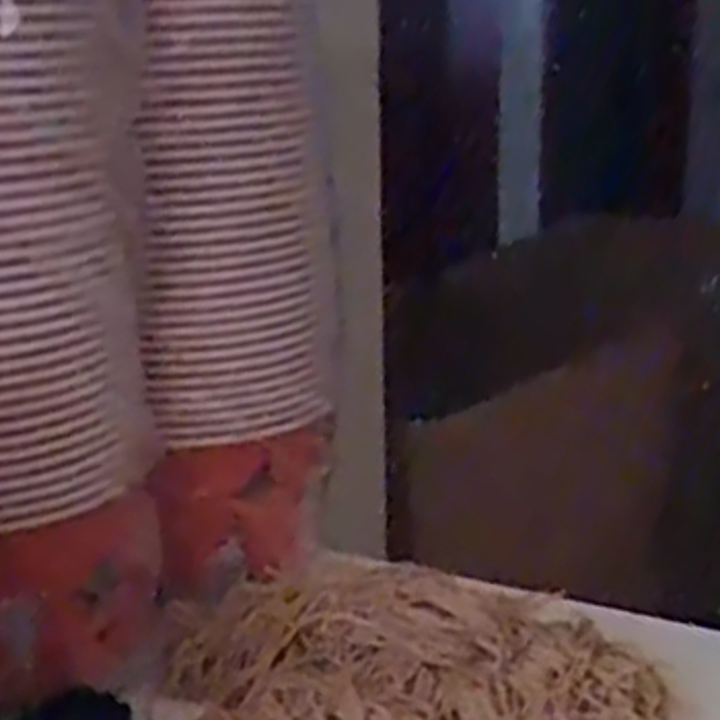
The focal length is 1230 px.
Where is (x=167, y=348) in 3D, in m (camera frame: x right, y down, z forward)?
(-0.113, -0.007, 0.720)

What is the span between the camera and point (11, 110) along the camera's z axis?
562 millimetres

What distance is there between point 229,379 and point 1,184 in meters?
0.216

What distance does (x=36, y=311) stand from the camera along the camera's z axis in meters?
0.594

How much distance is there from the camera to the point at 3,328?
0.595 metres

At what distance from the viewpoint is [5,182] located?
56.8cm

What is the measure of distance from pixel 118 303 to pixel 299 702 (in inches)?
8.86

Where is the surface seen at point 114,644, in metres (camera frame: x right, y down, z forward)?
(-0.136, 0.158, 0.667)

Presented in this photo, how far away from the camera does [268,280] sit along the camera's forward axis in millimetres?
753

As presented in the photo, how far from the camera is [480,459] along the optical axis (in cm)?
82.8

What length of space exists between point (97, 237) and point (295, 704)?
247mm

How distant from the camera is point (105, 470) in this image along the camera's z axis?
0.640 metres

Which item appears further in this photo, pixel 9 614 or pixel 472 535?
pixel 472 535

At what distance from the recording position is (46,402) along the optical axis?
615mm

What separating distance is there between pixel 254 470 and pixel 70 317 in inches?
7.88

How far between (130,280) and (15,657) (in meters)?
0.211

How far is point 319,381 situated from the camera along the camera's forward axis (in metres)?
0.794

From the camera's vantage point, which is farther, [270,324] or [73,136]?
[270,324]

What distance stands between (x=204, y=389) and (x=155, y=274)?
0.076 m

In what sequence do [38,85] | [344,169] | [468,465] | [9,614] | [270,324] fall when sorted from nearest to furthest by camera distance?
[38,85] < [9,614] < [270,324] < [468,465] < [344,169]

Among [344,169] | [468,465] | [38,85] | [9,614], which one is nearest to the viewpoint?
[38,85]

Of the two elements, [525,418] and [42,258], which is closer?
[42,258]

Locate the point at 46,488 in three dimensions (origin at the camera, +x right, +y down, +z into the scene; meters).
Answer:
(-0.164, 0.067, 0.634)
